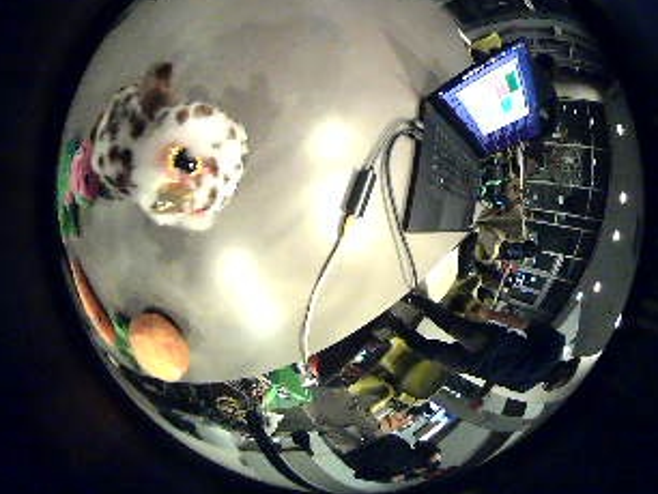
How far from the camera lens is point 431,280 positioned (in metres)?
1.122

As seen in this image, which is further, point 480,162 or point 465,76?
point 480,162

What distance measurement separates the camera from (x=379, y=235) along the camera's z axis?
0.247 meters

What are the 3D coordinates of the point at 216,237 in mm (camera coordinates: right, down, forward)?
(-119, -3, 154)

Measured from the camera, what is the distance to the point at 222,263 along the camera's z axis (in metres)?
0.166

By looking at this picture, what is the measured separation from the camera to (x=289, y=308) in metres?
0.223

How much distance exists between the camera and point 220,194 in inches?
3.75

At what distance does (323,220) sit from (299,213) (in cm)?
3.1

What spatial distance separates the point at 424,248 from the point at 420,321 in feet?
6.947

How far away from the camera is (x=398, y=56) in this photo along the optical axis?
0.430 ft

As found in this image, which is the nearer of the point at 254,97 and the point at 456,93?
the point at 254,97

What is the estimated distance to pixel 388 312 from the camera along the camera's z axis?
150.0 centimetres

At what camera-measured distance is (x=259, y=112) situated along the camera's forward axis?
0.120 meters

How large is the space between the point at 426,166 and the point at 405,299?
4.491 ft

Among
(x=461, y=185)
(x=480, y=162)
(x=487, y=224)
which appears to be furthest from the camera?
(x=487, y=224)

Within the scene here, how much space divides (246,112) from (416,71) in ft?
1.068

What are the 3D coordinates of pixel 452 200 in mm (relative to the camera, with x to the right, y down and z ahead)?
(286, -90, 295)

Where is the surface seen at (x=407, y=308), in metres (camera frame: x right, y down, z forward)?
(0.865, 0.750, 1.729)

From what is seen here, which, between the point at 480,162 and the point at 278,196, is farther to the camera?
the point at 480,162

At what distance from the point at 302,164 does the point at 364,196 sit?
3.33 inches

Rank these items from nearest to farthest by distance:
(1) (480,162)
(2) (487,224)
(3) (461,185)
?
1. (3) (461,185)
2. (1) (480,162)
3. (2) (487,224)

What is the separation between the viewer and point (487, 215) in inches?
34.11

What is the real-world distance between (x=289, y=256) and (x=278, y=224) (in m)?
0.042
